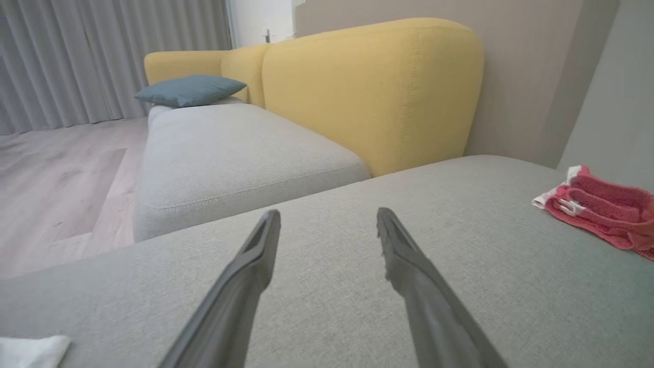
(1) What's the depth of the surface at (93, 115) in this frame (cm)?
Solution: 270.8 centimeters
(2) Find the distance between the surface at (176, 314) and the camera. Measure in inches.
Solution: 8.4 inches
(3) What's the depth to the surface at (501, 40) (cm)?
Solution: 64.2 centimeters
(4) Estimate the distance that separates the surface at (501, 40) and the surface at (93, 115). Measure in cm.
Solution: 376.2 centimeters
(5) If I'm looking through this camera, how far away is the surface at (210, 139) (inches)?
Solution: 28.5 inches
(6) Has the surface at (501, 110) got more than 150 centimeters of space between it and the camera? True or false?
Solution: false
